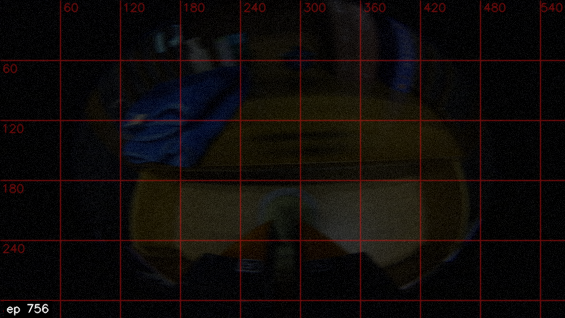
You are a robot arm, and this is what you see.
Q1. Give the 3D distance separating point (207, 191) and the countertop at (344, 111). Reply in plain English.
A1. Roughly 26.2 centimeters in a straight line.

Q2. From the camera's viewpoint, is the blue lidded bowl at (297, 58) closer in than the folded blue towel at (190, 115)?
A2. No.

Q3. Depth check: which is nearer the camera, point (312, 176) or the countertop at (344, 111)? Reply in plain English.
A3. The countertop at (344, 111) is nearer.

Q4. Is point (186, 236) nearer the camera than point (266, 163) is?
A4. No.

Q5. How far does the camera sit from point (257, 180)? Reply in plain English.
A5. Roughly 23.4 centimeters from the viewpoint.

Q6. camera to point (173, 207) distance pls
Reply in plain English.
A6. I'd estimate 21.6 centimeters.

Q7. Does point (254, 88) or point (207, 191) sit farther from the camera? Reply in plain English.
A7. That's point (207, 191).

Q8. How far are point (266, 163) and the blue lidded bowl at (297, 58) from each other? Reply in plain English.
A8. Approximately 23.0 centimeters.

